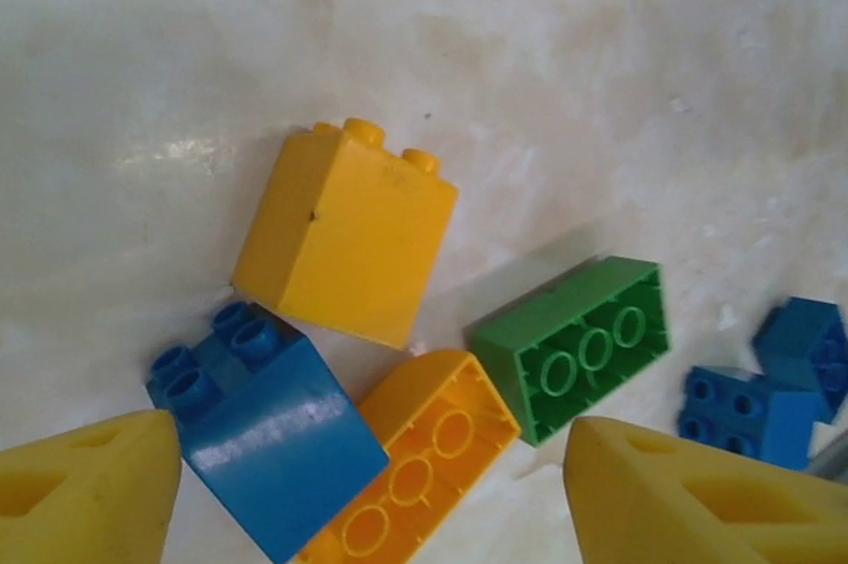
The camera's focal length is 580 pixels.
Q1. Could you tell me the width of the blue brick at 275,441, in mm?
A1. approximately 31mm

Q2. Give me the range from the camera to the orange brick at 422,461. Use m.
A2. approximately 0.146m

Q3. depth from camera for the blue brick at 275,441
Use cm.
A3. approximately 11.3cm

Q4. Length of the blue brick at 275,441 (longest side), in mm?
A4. approximately 47mm

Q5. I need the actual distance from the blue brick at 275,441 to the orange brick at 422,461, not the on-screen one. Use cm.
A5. approximately 4.9cm

